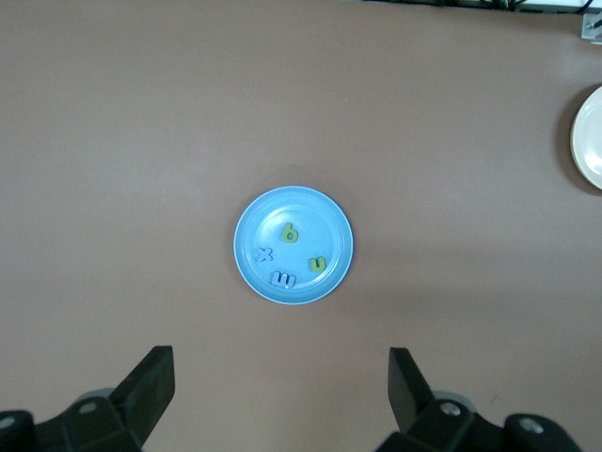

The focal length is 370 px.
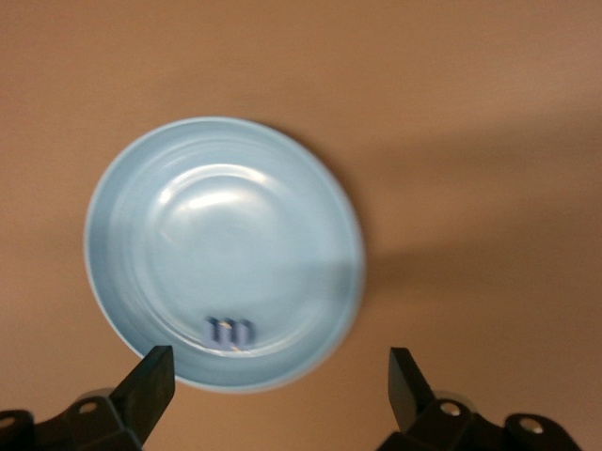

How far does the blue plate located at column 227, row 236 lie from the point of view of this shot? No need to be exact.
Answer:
about 27 cm
